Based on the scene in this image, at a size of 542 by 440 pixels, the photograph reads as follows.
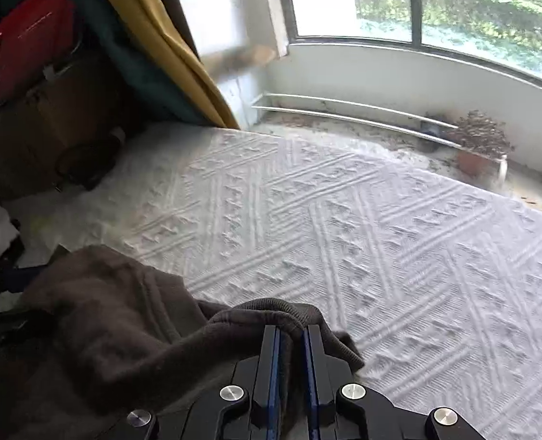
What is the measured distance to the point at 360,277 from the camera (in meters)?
0.15

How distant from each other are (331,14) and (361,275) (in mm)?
1835

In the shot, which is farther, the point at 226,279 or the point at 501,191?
the point at 501,191

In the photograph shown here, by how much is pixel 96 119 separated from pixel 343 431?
0.39 meters

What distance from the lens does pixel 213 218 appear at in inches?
8.38

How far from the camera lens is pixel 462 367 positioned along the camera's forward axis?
106 millimetres

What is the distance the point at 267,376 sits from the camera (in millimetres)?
82

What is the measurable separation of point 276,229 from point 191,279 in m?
0.06

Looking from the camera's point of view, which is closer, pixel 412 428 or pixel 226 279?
pixel 412 428

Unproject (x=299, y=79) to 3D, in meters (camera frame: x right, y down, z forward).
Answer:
(0.163, -0.894, 1.713)

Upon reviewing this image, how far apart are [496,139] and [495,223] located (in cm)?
129.8

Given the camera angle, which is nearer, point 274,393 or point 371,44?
point 274,393

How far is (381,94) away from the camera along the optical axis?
148.8 centimetres

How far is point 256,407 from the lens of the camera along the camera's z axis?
2.70 inches

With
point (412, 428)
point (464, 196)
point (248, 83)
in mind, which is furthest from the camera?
point (248, 83)

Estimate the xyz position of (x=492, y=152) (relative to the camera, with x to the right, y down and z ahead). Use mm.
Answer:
(991, -349, 1046)

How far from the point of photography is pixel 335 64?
152.4 centimetres

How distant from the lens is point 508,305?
0.12 m

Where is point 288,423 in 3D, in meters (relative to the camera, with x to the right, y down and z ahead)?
(0.006, 0.088, 0.106)

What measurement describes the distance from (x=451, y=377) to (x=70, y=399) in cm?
20.4

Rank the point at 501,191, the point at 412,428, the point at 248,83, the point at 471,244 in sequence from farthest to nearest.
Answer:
the point at 248,83 → the point at 501,191 → the point at 471,244 → the point at 412,428

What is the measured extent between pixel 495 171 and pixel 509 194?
0.413 ft

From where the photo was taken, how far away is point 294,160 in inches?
9.67
